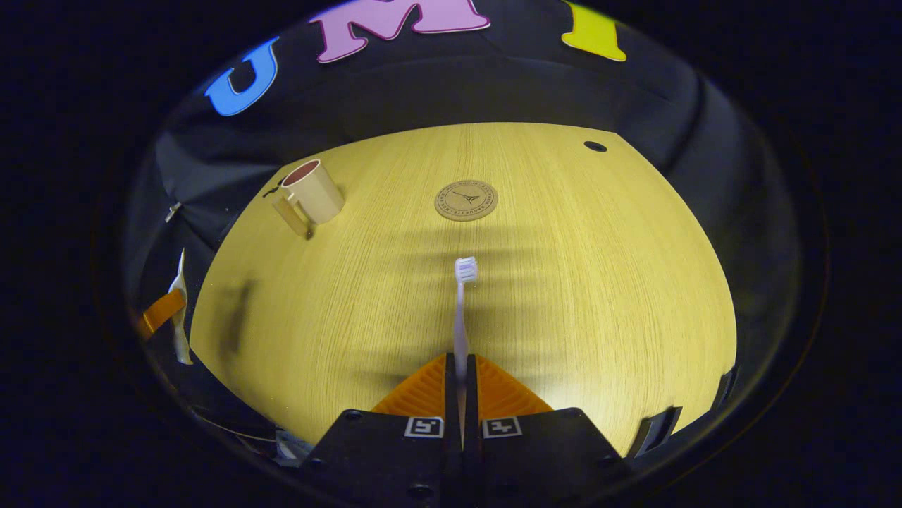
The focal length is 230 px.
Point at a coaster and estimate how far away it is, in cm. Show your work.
Pixel: (466, 200)
Edge pixels: (435, 200), (497, 200)
Apparent size = 497 - 435 = 62 px
True size ≈ 8.8 cm
Distance from the camera = focal length · true size / apparent size = 230 · 8.8 / 62 = 32.6 cm
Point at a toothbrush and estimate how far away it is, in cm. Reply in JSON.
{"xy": [461, 310], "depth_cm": 16.2}
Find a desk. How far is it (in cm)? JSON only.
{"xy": [599, 281], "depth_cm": 21.6}
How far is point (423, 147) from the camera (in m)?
0.432
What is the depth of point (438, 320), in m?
0.221
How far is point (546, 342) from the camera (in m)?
0.192
